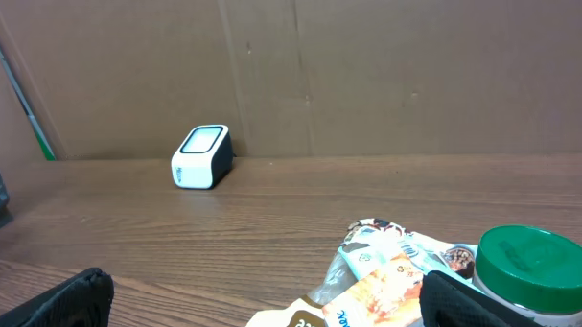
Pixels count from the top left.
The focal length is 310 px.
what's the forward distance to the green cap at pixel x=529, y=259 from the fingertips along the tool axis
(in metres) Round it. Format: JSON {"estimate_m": 0.10}
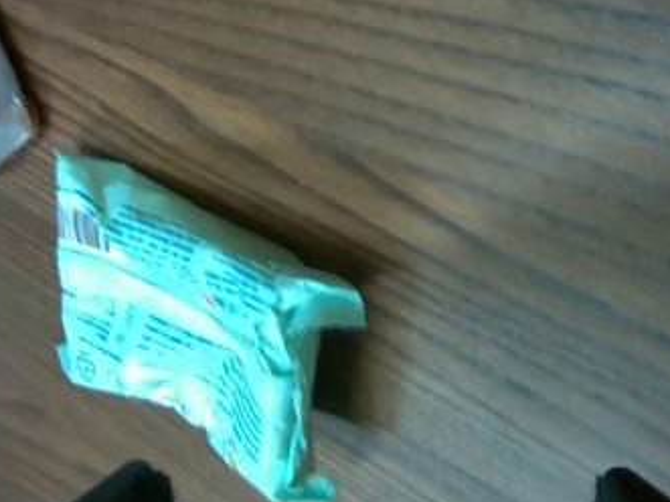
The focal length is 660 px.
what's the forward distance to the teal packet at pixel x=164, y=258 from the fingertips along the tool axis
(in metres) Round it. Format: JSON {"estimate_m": 0.08}
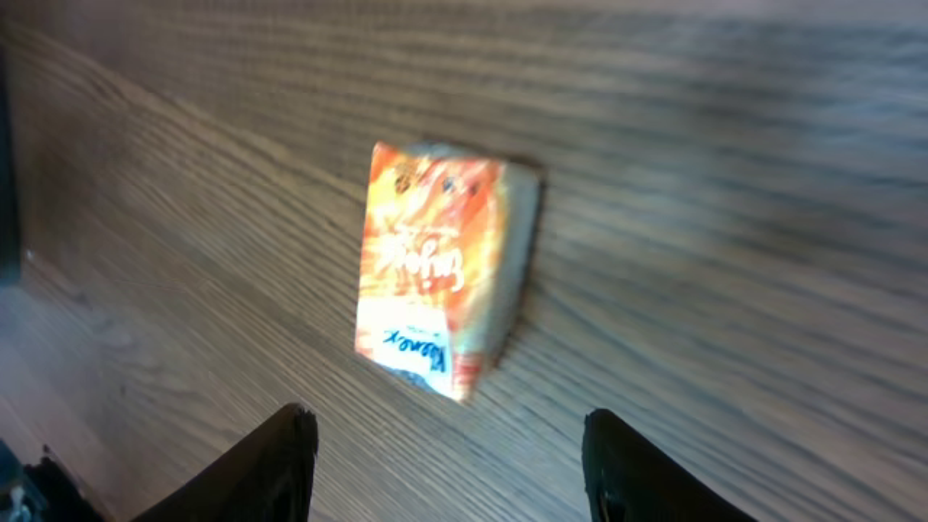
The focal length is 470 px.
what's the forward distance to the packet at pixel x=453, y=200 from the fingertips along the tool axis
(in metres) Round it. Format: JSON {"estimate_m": 0.06}
